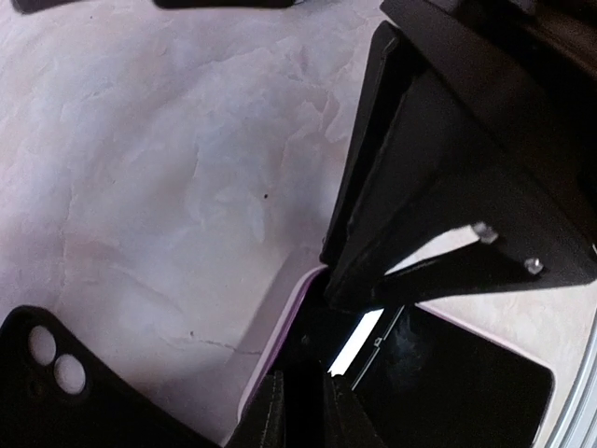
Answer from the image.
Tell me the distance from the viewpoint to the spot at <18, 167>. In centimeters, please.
11.6
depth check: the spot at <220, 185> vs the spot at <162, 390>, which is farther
spot at <220, 185>
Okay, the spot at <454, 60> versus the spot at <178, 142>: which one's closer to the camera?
spot at <454, 60>
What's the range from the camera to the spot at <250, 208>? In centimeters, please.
13.1
